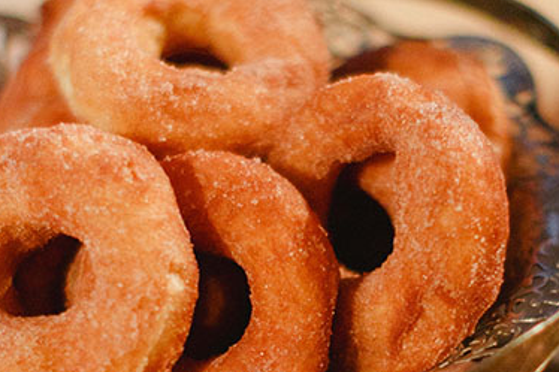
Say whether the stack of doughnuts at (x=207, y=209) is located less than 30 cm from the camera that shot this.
no
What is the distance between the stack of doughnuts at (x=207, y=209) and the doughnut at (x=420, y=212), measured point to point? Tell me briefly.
~5.7 cm
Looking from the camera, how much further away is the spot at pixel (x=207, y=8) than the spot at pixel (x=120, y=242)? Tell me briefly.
By about 7.1 cm.
